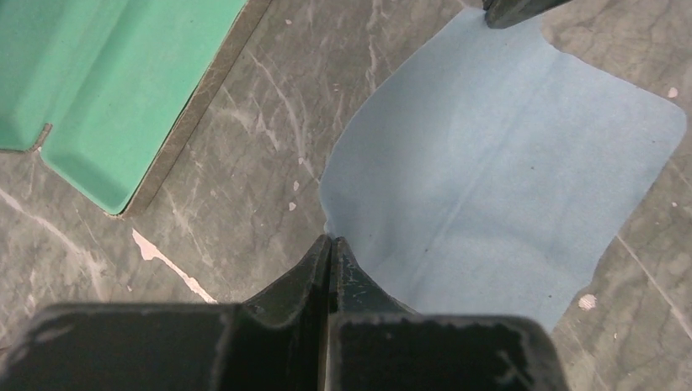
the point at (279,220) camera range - 19.2 centimeters
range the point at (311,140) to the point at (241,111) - 4.3 centimeters
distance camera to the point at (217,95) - 20.1 centimeters
